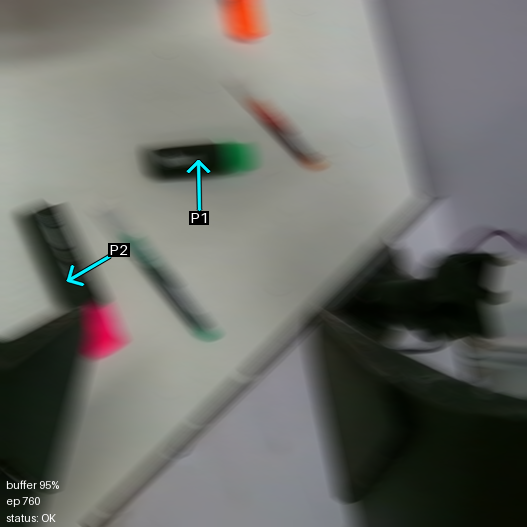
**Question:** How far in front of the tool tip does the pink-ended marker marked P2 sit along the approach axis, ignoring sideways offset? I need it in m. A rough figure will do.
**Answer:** Approximately 0.09 metres

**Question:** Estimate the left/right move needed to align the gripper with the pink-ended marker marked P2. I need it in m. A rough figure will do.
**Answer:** Left 0.09 metres

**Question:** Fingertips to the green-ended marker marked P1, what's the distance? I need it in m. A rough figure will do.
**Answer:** Approximately 0.23 metres

